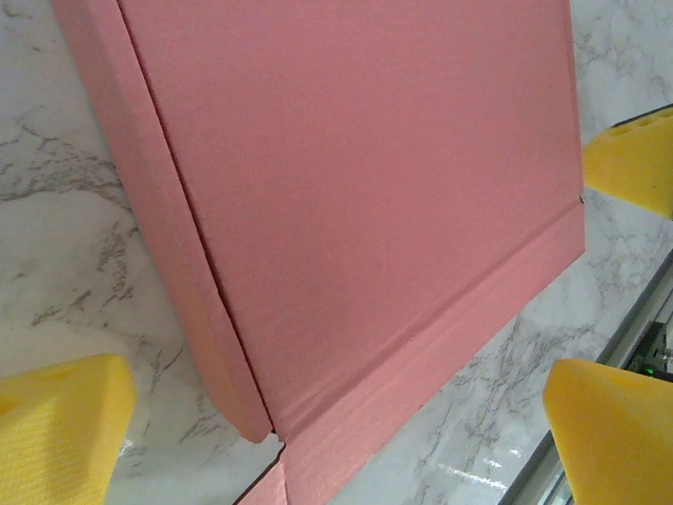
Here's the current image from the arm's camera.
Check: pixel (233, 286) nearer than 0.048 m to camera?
No.
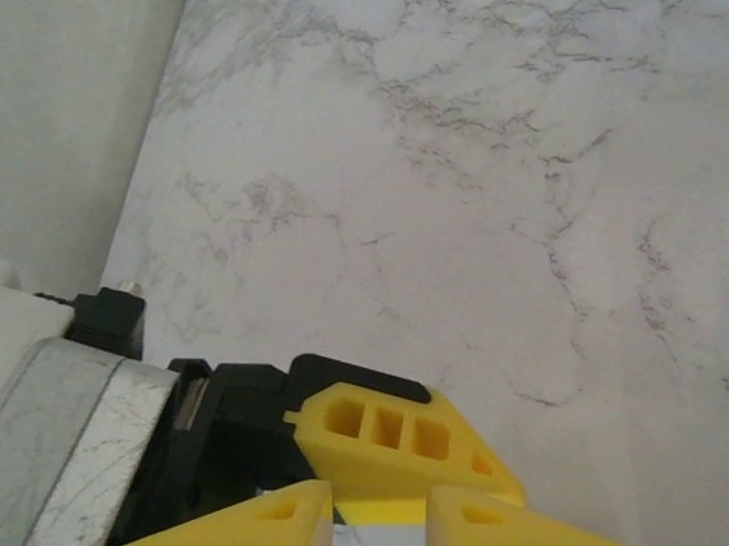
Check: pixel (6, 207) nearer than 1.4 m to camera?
Yes.
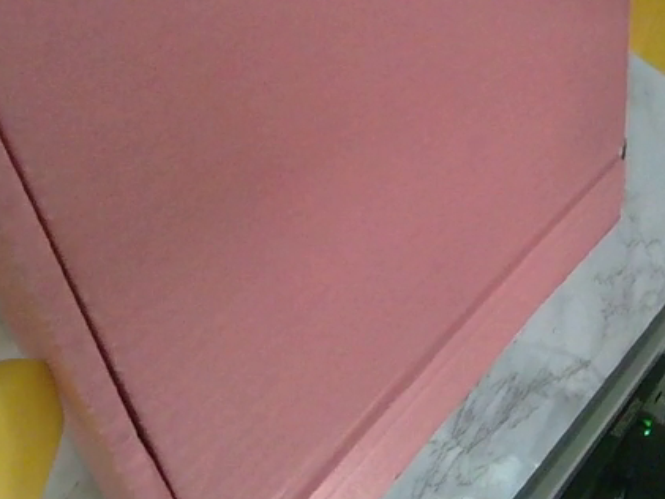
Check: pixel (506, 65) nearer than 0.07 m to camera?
No.
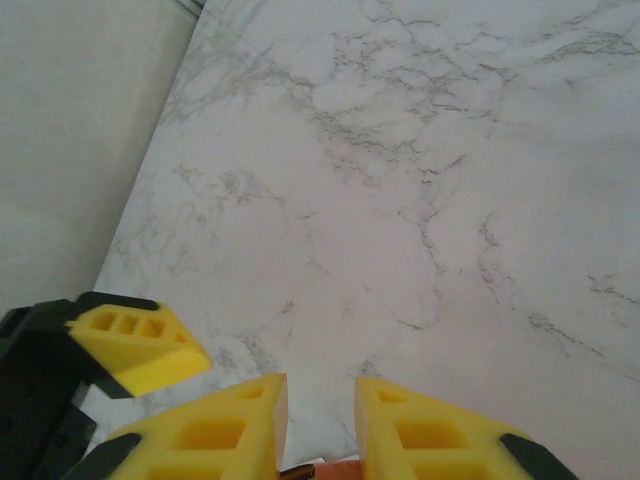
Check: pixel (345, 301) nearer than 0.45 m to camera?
Yes.
